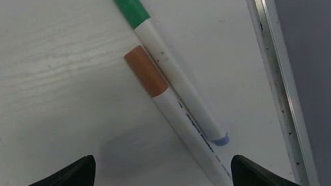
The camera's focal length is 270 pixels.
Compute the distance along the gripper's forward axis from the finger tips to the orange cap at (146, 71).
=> Roughly 4.2 centimeters
